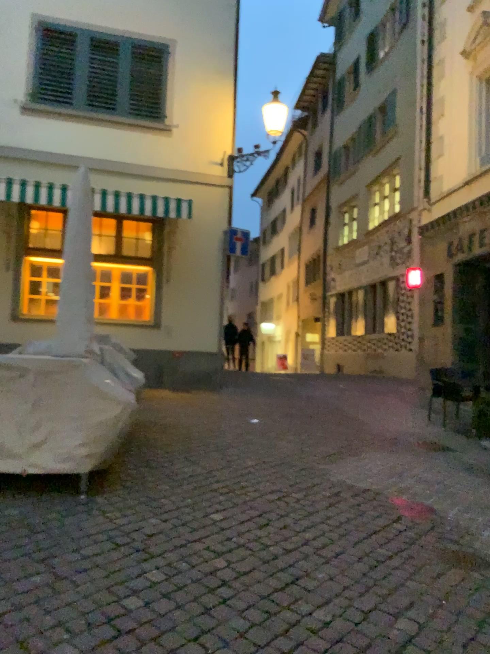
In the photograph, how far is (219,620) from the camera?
242 cm

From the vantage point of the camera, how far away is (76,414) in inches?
151

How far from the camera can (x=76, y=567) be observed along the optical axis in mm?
2783

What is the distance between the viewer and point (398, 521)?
12.6 feet

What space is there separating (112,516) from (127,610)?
3.60 ft

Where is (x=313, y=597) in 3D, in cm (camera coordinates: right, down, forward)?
(34, 136, 269)

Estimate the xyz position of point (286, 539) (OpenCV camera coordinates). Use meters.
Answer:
(0.26, 1.34, 3.34)

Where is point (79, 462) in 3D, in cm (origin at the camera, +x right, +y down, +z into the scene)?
(-114, 99, 380)

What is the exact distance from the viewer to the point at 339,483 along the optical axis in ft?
15.1

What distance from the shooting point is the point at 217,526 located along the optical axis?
136 inches

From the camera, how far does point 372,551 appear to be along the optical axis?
3.28m

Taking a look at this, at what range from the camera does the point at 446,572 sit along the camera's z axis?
122 inches

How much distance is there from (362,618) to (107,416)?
6.98 feet

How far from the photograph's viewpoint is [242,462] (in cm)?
498
